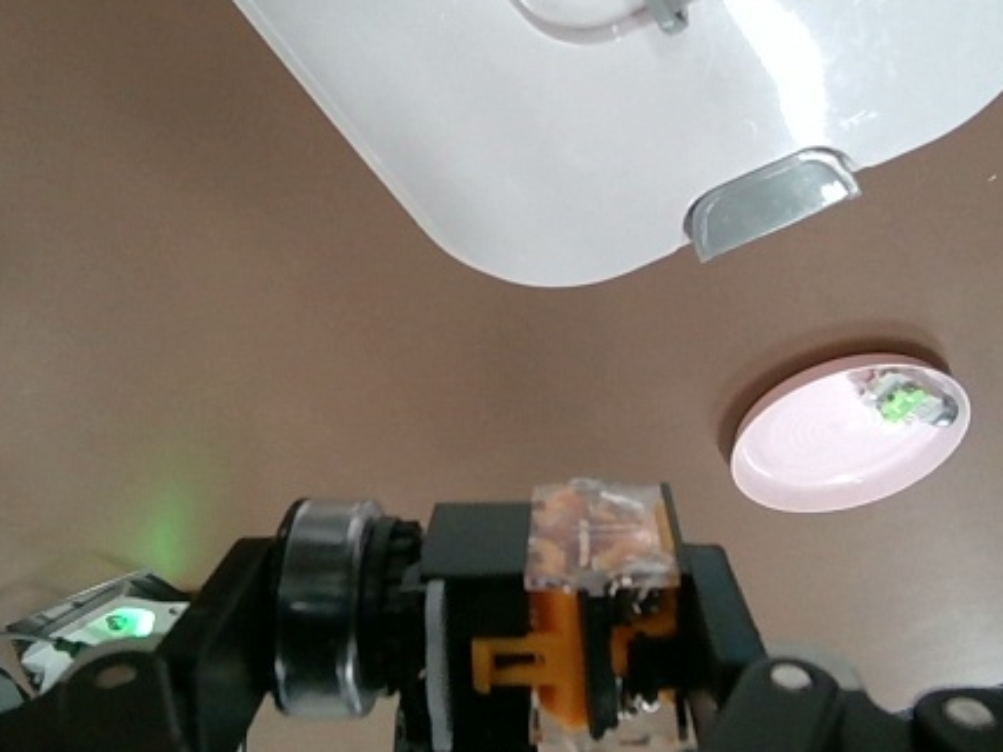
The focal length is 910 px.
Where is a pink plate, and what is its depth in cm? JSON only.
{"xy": [818, 445], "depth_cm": 70.8}
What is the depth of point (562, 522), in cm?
14.6
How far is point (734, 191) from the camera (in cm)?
33.0
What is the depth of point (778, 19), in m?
0.29
